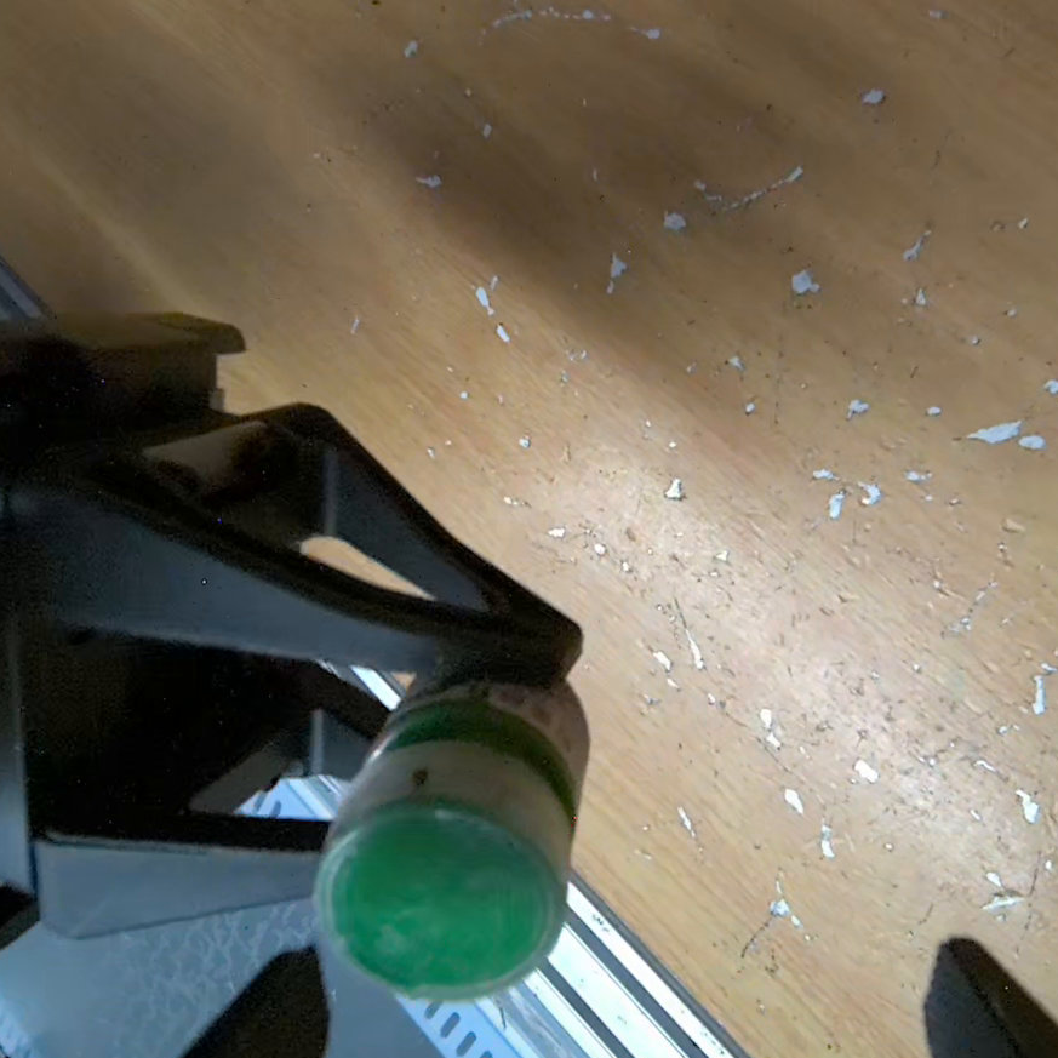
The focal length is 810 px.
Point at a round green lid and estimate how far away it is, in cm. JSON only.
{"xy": [440, 904], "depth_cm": 10.3}
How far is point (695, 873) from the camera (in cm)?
31.7
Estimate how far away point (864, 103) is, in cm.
24.4
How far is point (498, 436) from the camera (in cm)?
32.3
